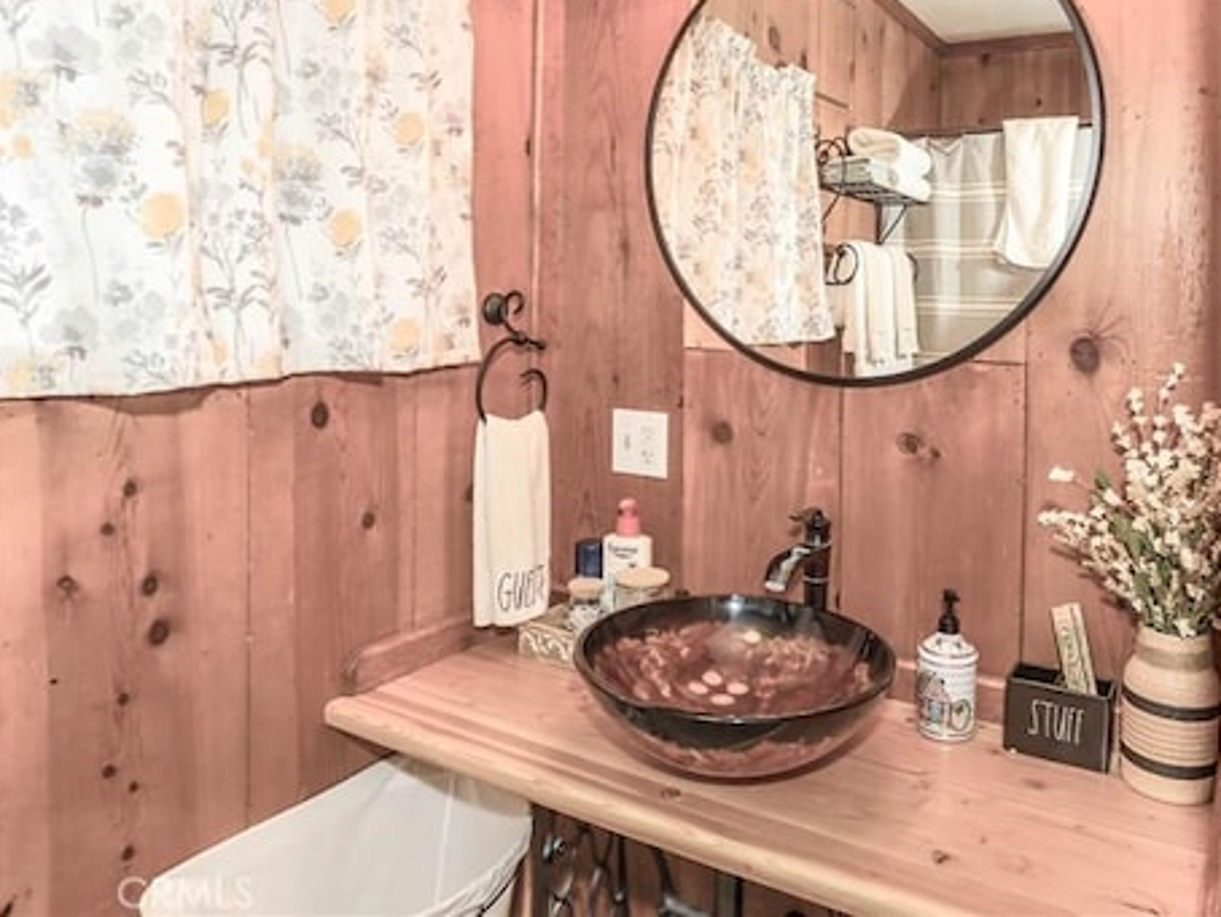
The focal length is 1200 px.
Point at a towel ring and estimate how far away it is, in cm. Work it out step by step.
Pixel: (517, 337)
Endpoints: (498, 291), (536, 410)
Span in pixels = sqrt((536 - 498)^2 + (410 - 291)^2) = 125 px
Physical span ≈ 19.8 cm
Distance from the camera = focal length * physical span / span in pixels = 1200 * 19.8 / 125 = 190.1 cm
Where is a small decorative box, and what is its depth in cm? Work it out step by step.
Pixel: (1058, 719)
Endpoints: (1004, 692), (1109, 746)
Span in pixels = sqrt((1109 - 1004)^2 + (746 - 692)^2) = 118 px
Physical span ≈ 14.6 cm
Distance from the camera = focal length * physical span / span in pixels = 1200 * 14.6 / 118 = 148.5 cm
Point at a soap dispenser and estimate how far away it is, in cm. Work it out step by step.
Pixel: (945, 679)
Endpoints: (942, 740), (950, 590)
Span in pixels = sqrt((950 - 942)^2 + (740 - 590)^2) = 150 px
Physical span ≈ 19.3 cm
Distance from the camera = focal length * physical span / span in pixels = 1200 * 19.3 / 150 = 154.4 cm
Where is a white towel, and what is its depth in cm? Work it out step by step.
Pixel: (512, 520)
Endpoints: (509, 625), (515, 420)
Span in pixels = sqrt((515 - 509)^2 + (625 - 420)^2) = 205 px
Physical span ≈ 31.5 cm
Distance from the camera = focal length * physical span / span in pixels = 1200 * 31.5 / 205 = 184.4 cm
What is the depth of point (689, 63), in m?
1.849
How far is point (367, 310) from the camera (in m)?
1.659
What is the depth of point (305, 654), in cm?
163.7
